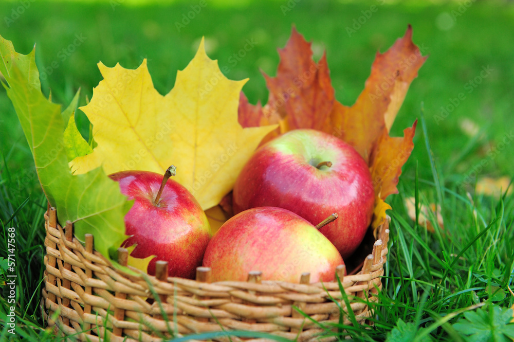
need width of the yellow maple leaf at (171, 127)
Approximately 11.6cm.
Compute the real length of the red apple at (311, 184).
It measures roughly 8.1cm.
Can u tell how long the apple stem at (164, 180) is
2.5cm or so.
